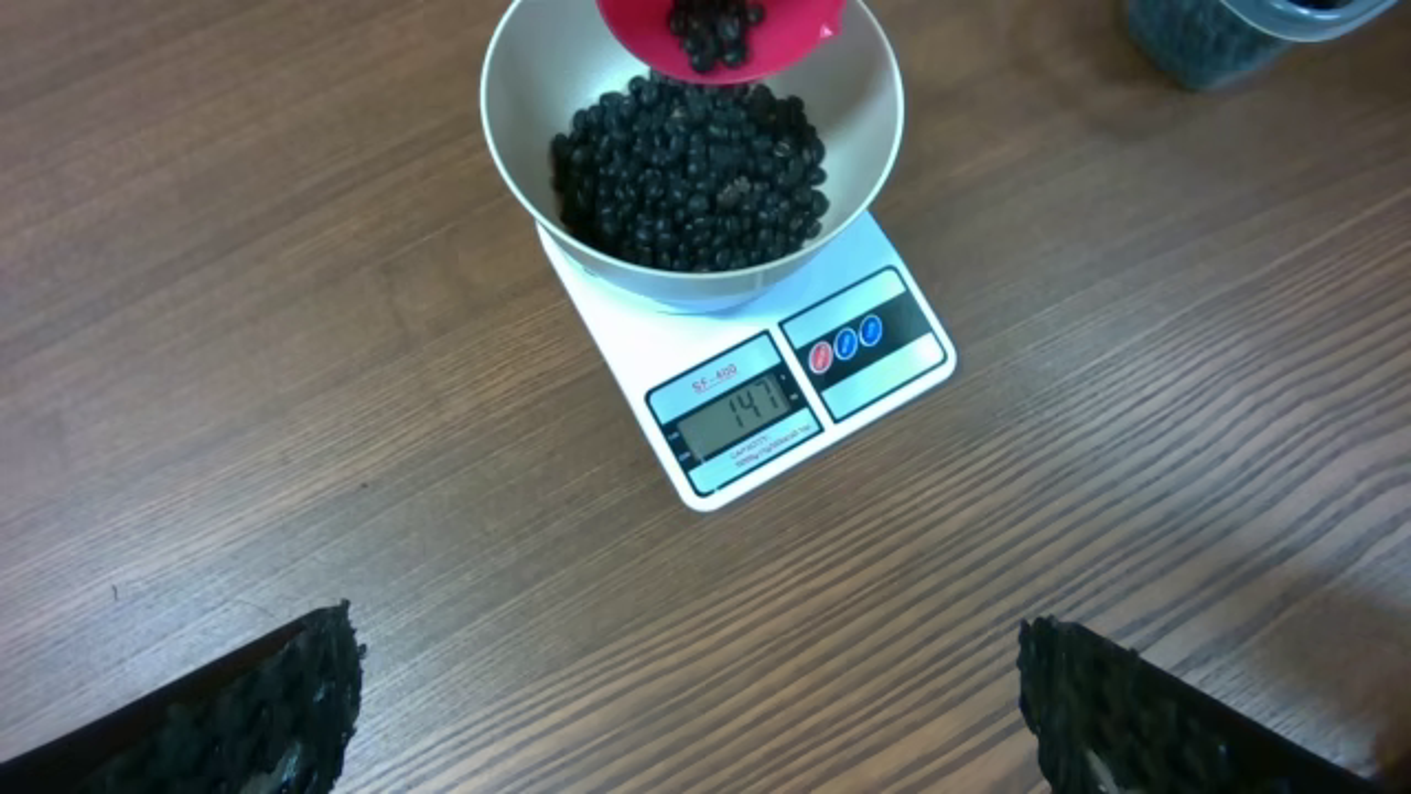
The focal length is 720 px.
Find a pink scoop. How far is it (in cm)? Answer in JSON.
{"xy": [781, 31], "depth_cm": 25.0}
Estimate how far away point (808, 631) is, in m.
0.325
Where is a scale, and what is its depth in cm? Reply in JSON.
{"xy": [761, 378], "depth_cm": 33.6}
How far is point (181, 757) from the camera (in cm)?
6.5
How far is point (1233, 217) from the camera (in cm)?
39.7
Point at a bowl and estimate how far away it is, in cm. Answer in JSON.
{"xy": [556, 58], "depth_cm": 31.5}
